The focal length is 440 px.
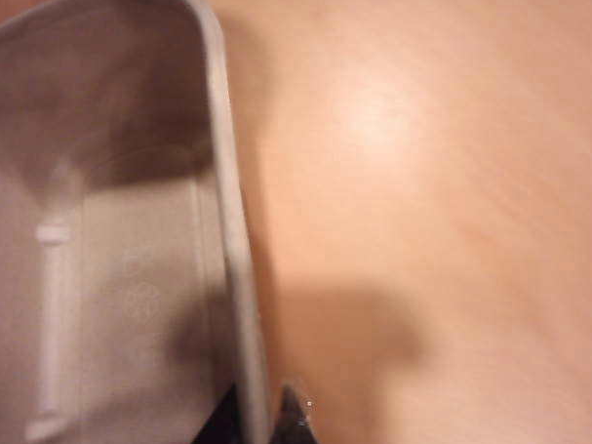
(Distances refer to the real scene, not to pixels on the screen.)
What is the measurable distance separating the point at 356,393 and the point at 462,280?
50mm

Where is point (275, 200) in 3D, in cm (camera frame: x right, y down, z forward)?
(-0.8, -0.8, 17.3)

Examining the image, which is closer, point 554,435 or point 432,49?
point 554,435

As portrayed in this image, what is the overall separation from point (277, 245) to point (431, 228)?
0.182 feet

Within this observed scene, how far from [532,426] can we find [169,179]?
0.473 ft

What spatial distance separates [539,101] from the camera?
0.544ft

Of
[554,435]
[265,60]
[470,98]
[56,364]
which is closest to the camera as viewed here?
[554,435]

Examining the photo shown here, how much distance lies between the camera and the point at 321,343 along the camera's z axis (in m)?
0.146

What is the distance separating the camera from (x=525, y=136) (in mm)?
161

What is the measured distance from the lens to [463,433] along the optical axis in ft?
0.415

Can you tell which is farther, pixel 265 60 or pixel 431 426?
pixel 265 60

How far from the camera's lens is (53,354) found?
0.152 meters

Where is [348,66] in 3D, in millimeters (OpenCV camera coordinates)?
(23, -67, 193)

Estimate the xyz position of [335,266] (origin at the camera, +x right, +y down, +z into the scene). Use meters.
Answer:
(0.014, 0.016, 0.156)

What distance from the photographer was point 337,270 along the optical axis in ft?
0.508

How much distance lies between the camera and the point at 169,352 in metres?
0.146

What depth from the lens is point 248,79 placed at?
0.664 ft

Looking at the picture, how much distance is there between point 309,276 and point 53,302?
3.62 inches

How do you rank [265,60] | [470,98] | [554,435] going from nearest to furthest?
[554,435] < [470,98] < [265,60]

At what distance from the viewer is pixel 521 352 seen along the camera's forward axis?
0.132 m

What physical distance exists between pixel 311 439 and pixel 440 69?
0.506ft

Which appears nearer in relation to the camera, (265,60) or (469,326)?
(469,326)

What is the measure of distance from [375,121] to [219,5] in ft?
0.367
